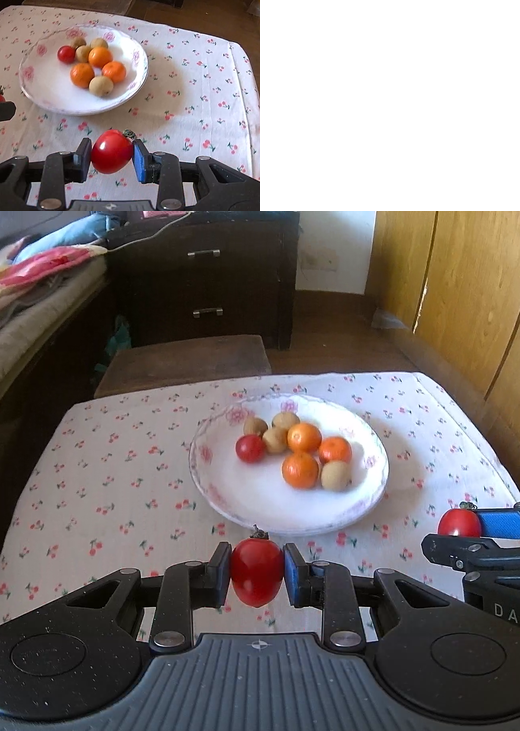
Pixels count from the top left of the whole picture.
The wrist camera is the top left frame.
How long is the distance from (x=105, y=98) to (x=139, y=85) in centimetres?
4.9

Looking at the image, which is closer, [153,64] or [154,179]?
[154,179]

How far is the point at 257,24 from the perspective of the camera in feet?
3.066

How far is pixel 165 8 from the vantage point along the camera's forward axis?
2.972 feet

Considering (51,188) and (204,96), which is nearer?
(51,188)

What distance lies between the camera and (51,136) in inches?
9.47

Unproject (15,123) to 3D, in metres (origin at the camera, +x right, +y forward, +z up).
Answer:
(-0.153, 0.243, -0.025)

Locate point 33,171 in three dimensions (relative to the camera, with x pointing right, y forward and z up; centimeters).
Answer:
(-4.3, 8.2, -3.0)

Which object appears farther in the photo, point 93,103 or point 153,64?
point 153,64

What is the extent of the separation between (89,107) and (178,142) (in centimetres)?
12.2

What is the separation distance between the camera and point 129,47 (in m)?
0.315

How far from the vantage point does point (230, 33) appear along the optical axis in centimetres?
87.3

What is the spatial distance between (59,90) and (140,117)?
4.69 inches

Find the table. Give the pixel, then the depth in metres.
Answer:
(205, 81), 0.315 metres

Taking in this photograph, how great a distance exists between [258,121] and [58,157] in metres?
0.300

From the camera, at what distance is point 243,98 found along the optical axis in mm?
299

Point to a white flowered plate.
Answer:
(43, 98)

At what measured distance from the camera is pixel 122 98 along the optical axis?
0.796 feet

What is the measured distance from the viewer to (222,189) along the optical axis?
0.064 metres
